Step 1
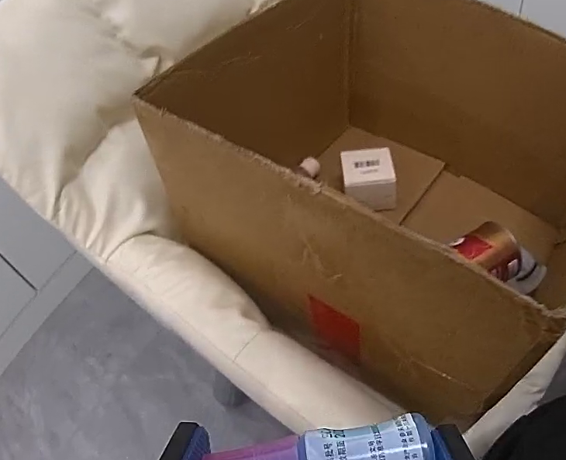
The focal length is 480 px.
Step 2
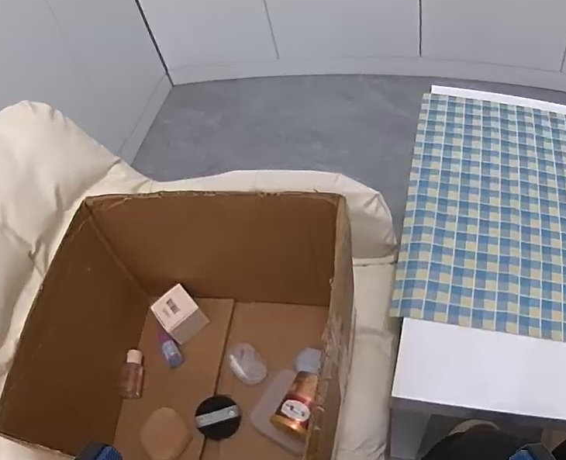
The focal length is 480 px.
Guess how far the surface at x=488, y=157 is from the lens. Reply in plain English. In camera coordinates, the surface at x=488, y=157 has a depth of 681 millimeters.
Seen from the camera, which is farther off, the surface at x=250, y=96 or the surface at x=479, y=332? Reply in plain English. As for the surface at x=250, y=96 and the surface at x=479, y=332, the farther away is the surface at x=250, y=96.
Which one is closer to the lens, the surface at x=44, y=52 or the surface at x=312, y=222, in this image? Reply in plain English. In this photo, of the surface at x=44, y=52 and the surface at x=312, y=222, the one closer to the camera is the surface at x=312, y=222.
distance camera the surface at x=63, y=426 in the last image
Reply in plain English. The camera is separated from the surface at x=63, y=426 in the last image by 459 millimeters.
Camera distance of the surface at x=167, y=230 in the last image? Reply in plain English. Measured from the camera, the surface at x=167, y=230 in the last image is 520 millimeters away.
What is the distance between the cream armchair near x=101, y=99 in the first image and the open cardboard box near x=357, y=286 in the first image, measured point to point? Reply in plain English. Taking depth into account, the cream armchair near x=101, y=99 in the first image and the open cardboard box near x=357, y=286 in the first image are 281 millimeters apart.
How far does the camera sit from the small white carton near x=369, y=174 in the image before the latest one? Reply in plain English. As far as I can tell, the small white carton near x=369, y=174 in the image before the latest one is 474 millimeters from the camera.
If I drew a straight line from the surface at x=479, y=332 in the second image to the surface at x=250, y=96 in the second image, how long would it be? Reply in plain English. The straight-line distance between the surface at x=479, y=332 in the second image and the surface at x=250, y=96 in the second image is 1274 millimeters.
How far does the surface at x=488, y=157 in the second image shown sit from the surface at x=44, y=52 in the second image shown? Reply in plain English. The distance of the surface at x=44, y=52 in the second image shown from the surface at x=488, y=157 in the second image shown is about 1221 millimeters.
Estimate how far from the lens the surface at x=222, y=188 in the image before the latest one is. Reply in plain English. The range from the camera to the surface at x=222, y=188 in the image before the latest one is 318 millimeters.
